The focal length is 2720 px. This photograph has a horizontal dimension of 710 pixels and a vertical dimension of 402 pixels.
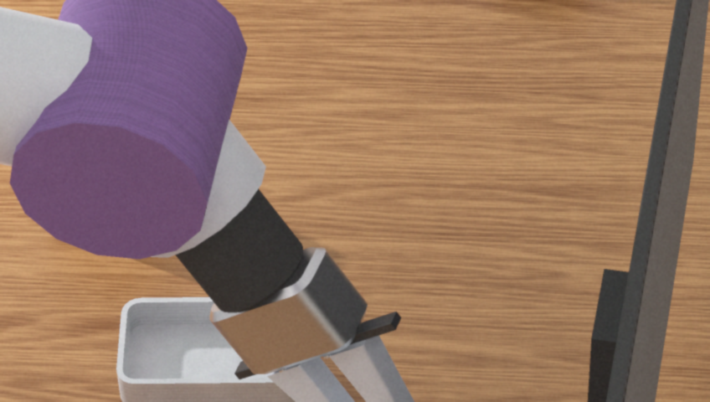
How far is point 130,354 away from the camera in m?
1.96

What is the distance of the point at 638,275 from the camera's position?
4.591 ft

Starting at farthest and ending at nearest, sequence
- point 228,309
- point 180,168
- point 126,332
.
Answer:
point 126,332, point 228,309, point 180,168

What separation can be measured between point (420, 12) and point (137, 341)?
15.63 inches

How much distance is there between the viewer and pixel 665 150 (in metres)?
1.46

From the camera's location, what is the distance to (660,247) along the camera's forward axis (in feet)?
5.09

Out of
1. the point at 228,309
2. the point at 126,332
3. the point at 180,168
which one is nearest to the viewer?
the point at 180,168

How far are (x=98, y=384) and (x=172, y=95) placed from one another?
0.54m

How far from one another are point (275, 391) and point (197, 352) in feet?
0.25

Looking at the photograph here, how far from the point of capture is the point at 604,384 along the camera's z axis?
1.63 meters

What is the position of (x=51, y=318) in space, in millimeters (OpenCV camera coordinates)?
(-222, 86, 1989)

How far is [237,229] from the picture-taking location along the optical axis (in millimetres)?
1508

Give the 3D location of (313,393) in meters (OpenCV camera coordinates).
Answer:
(-0.024, 0.112, 1.585)

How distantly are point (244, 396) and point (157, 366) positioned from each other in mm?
74

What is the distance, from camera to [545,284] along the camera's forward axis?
6.555 ft

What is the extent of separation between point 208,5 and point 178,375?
1.654 feet

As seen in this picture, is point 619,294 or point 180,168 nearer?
point 180,168

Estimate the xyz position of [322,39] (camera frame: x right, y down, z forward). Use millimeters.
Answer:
(-26, -129, 2173)

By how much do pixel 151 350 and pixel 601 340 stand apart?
0.46 metres

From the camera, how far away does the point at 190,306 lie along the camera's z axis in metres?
1.96

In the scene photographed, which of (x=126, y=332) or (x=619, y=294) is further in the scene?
(x=126, y=332)

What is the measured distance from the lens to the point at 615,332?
160.7 centimetres

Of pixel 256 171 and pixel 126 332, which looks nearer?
pixel 256 171
